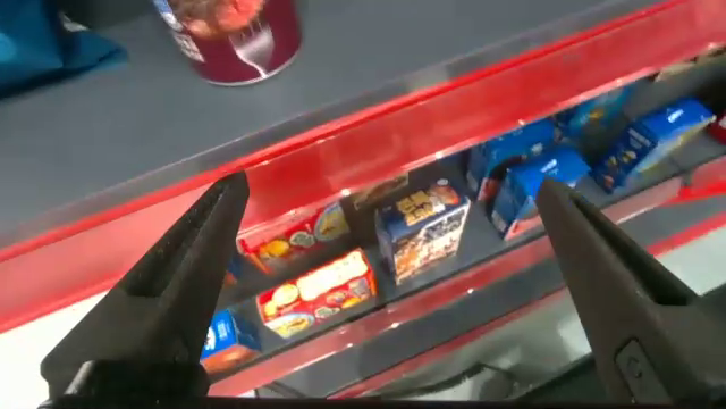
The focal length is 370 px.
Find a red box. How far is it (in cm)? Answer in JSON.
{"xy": [334, 288], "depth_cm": 44.8}
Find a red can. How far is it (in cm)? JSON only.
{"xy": [235, 34], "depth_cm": 16.8}
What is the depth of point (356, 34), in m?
0.202
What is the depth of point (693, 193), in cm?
59.2
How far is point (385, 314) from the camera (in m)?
0.506
